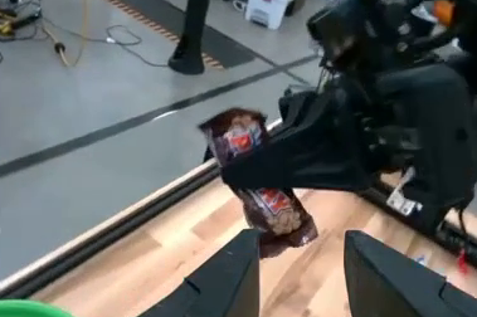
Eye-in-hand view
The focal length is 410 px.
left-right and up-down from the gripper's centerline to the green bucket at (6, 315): 23.6 centimeters left / 17.7 centimeters down
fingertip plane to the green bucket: 19.0 centimeters
